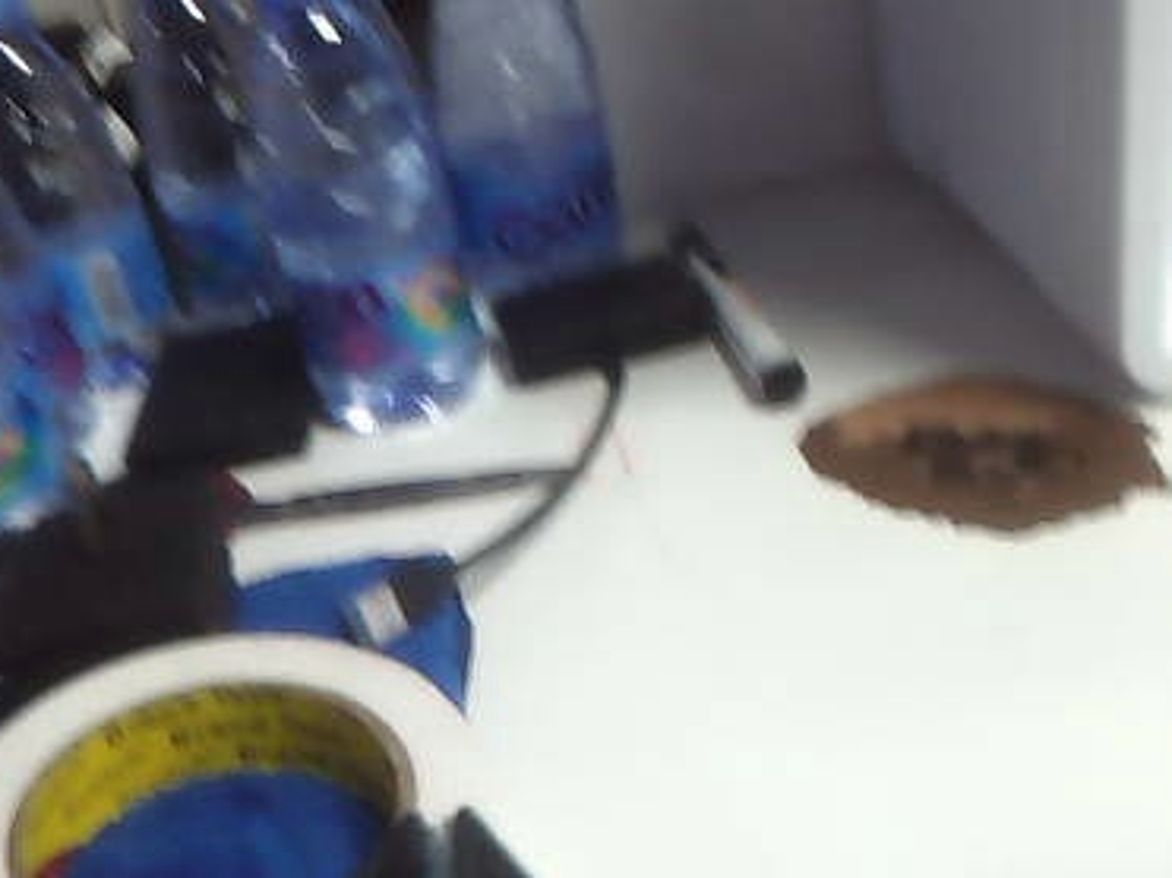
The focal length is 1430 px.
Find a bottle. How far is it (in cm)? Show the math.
Position in the image: (516, 74)
Edges: (437, 86), (589, 57)
Span in pixels = sqrt((589 - 437)**2 + (86 - 57)**2) = 155 px
True span ~ 6.3 cm
Distance = focal length * true span / span in pixels = 1430 * 6.3 / 155 = 58.1 cm
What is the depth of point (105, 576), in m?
0.405
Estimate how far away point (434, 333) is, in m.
0.521
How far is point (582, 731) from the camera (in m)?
0.370
